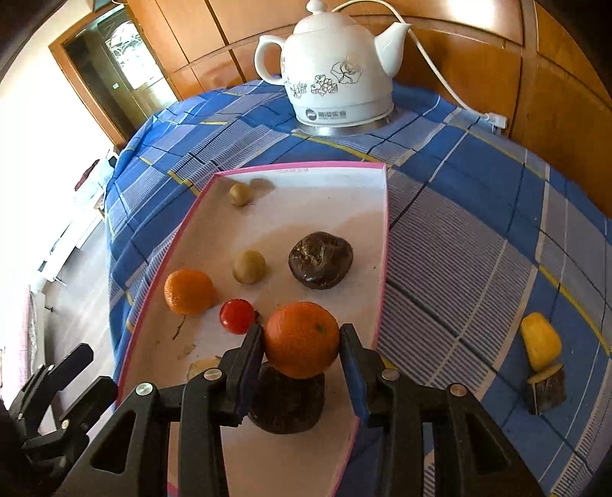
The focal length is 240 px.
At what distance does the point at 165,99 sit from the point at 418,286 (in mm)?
4602

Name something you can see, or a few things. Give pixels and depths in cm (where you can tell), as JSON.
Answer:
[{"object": "dark fruit", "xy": [287, 405], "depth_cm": 11.3}, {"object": "pink tray", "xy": [383, 245]}]

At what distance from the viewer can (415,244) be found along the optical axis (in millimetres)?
172

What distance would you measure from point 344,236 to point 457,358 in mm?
129

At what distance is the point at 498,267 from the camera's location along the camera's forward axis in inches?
5.68

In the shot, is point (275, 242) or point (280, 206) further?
point (280, 206)

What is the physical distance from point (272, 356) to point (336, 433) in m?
0.074

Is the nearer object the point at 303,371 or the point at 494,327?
the point at 303,371

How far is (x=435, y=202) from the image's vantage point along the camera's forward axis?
185 millimetres

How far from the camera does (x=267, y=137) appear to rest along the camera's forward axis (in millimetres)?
313

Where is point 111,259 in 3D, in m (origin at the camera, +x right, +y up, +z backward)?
(-0.292, 0.012, -0.274)

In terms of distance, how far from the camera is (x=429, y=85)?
26.7 cm

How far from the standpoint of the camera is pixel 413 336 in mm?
141

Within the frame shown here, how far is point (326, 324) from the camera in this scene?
10.5cm

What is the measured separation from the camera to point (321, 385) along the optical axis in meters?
0.122

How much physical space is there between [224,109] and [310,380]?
2.026 ft

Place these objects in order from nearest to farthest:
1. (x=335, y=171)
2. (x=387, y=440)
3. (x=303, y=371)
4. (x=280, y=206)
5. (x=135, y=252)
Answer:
(x=387, y=440), (x=303, y=371), (x=335, y=171), (x=280, y=206), (x=135, y=252)

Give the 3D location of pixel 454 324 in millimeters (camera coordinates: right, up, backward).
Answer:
(108, -40, -137)
